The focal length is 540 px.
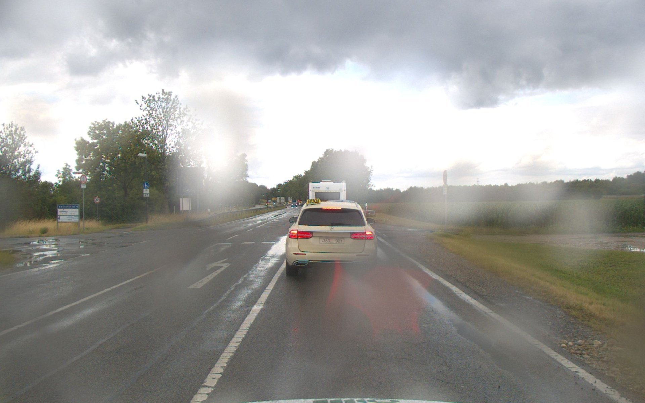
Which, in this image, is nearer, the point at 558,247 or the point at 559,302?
the point at 559,302

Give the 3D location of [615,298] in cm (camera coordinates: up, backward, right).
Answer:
(-188, -1065, 565)

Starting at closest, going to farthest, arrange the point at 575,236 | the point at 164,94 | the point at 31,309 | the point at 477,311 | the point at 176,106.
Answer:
the point at 477,311 < the point at 31,309 < the point at 575,236 < the point at 164,94 < the point at 176,106

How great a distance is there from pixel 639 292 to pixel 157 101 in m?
46.2

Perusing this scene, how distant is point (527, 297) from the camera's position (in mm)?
9285

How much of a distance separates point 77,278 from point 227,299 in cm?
473

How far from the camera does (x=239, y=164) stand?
227ft

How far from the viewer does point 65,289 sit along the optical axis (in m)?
9.74

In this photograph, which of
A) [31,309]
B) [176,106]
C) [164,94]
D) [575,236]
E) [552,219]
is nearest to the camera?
[31,309]

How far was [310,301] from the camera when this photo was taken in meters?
8.17

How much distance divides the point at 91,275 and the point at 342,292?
5715mm

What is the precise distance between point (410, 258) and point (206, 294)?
7019 millimetres

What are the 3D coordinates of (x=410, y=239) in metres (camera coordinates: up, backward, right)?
(-1.63, -22.42, 3.43)

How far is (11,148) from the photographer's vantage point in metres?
54.9

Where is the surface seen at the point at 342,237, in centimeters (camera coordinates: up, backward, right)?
(-69, -1000, 28)

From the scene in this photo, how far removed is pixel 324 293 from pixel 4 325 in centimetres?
483

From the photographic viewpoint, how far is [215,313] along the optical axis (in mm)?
7359

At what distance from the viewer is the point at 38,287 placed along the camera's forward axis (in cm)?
1011

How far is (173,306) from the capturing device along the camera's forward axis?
783 cm

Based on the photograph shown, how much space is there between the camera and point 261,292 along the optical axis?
354 inches

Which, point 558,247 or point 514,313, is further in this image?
point 558,247

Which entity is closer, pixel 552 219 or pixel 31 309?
pixel 31 309

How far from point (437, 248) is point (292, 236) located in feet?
31.7
